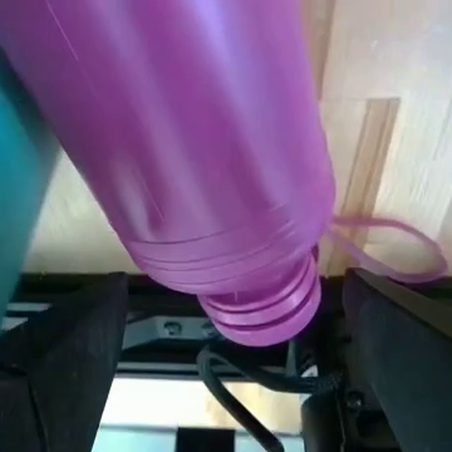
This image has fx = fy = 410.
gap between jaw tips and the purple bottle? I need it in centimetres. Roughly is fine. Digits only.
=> 6
